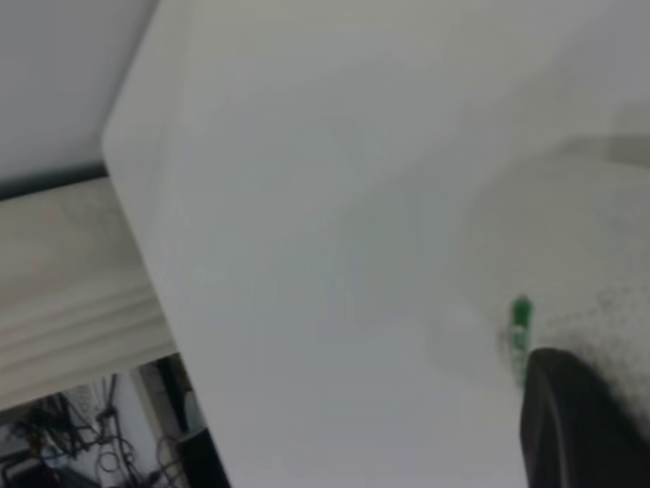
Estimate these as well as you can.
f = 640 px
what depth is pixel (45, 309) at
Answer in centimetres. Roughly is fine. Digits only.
67

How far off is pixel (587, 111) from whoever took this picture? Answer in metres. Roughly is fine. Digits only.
0.22

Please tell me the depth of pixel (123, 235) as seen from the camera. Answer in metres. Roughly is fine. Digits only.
0.69

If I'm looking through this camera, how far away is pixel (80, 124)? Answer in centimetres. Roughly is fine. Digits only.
60

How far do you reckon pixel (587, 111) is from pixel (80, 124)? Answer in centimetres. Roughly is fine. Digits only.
50

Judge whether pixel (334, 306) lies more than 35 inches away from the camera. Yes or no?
no

